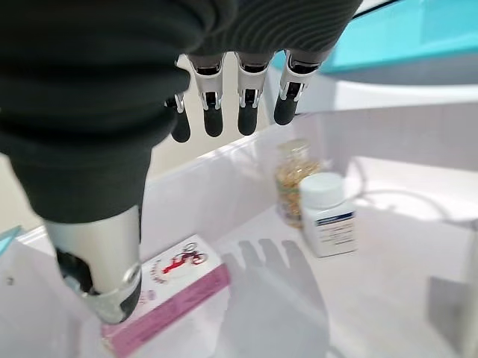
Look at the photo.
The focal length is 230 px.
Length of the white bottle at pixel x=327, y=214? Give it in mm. 78 millimeters
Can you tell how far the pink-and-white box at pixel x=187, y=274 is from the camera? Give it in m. 0.215 meters
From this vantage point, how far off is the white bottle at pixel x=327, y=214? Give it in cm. 20.7 centimeters
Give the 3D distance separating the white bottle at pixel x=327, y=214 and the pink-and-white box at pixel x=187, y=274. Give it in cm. 14.0 centimeters
